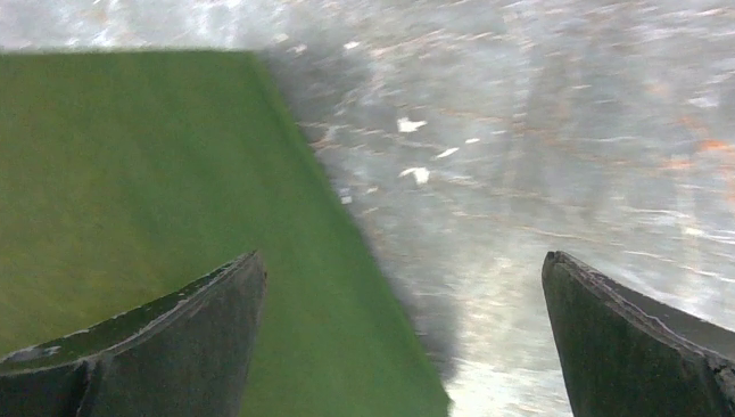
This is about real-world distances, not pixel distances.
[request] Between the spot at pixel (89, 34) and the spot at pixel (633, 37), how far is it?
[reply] I get 27.3cm.
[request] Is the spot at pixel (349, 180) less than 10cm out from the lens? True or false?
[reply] False.
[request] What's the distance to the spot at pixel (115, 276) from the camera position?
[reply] Close to 14.7cm.
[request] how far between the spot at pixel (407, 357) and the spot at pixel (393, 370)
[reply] Just about 1.8cm.
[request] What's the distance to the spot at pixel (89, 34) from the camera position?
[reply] 27.6cm from the camera.
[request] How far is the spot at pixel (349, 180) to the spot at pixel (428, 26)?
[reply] Roughly 8.4cm.
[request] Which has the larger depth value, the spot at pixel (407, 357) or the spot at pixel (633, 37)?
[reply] The spot at pixel (407, 357).
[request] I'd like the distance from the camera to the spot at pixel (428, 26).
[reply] About 22.0cm from the camera.
